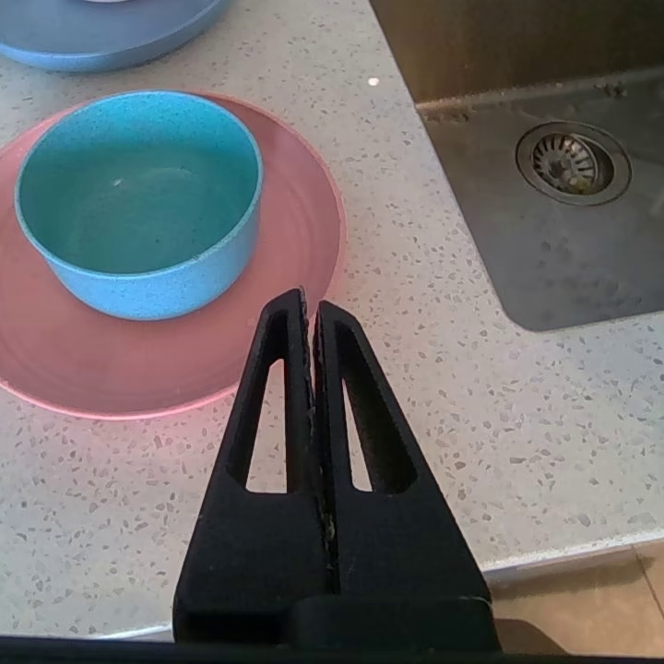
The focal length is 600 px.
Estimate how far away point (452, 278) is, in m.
0.27
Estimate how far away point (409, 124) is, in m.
0.32
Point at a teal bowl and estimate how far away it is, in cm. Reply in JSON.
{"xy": [138, 185], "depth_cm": 27.3}
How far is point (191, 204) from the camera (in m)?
0.27
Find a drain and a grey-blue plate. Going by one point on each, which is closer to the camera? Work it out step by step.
Drain: pixel (573, 160), depth ≈ 55.9 cm
Grey-blue plate: pixel (65, 35), depth ≈ 34.5 cm
Compare the depths: 34.5 < 55.9
Closer to the camera: grey-blue plate
